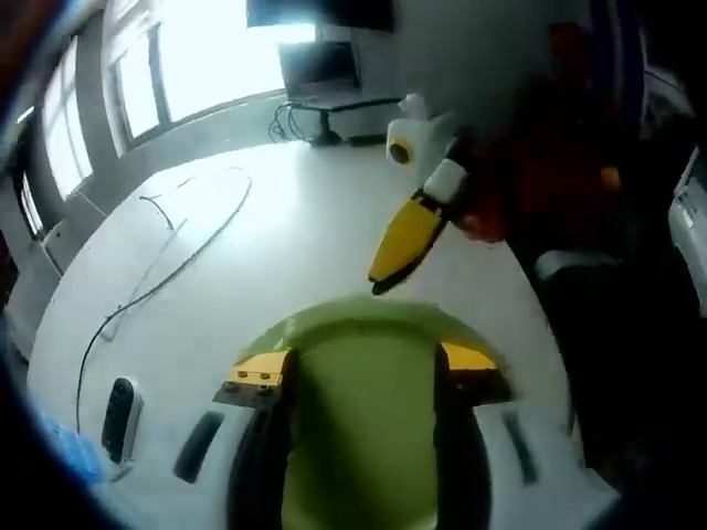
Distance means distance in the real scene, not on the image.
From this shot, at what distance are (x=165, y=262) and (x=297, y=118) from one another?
0.69 meters

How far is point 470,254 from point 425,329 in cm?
19.5

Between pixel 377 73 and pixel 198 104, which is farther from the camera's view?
pixel 198 104

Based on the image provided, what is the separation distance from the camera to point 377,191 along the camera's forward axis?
0.41 metres

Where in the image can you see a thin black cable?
(169, 277)

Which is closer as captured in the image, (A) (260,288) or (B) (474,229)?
(B) (474,229)

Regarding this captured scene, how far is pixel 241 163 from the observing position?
1.970 feet

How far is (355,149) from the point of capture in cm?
61.3

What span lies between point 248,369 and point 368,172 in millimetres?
461

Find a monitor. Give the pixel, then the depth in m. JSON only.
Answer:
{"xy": [320, 61], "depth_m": 0.642}

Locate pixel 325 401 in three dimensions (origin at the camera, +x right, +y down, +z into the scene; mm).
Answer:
(-19, 79, 109)

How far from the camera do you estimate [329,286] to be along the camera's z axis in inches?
10.07

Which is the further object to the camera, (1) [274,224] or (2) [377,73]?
(2) [377,73]

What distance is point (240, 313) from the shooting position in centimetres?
22.9

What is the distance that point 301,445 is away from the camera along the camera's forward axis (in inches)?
3.58

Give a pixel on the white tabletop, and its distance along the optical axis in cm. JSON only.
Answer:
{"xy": [276, 243], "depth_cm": 31.3}

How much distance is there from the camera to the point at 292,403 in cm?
8.6

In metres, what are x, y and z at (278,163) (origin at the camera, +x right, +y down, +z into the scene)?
(-0.214, -0.246, 0.560)

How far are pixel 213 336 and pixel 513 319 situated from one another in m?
0.33

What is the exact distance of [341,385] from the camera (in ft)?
0.37
